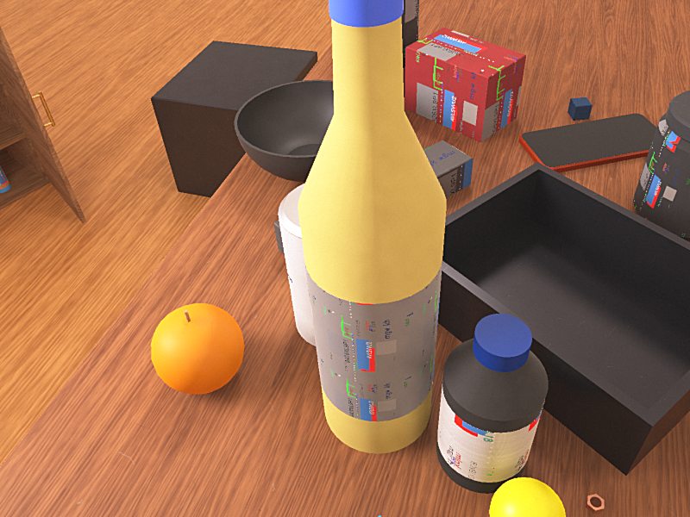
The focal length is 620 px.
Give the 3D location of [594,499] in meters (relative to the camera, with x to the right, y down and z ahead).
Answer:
(0.156, 0.150, 0.388)

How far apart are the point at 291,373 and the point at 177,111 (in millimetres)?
1662

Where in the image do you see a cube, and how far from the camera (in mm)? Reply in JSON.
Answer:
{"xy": [580, 109], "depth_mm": 696}

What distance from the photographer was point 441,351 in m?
0.479

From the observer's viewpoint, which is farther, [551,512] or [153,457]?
[153,457]

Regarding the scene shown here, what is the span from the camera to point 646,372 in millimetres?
452

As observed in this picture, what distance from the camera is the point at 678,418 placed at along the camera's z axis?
1.355ft

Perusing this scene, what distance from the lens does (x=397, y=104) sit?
0.887ft

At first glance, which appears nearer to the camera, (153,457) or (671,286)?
(153,457)

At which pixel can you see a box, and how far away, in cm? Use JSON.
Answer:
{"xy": [463, 83], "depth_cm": 65.7}

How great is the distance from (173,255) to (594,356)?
370 millimetres

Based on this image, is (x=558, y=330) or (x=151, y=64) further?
(x=151, y=64)

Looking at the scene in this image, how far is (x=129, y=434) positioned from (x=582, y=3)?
0.876 m

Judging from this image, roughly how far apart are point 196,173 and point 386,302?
190.8cm

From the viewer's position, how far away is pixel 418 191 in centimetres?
29.1

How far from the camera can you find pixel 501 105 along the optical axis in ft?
2.216

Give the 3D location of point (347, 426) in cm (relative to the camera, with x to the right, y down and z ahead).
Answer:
(0.1, 11.0, 40.8)

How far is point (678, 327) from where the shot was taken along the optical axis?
0.480 metres

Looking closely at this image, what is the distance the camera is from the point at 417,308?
1.082 ft
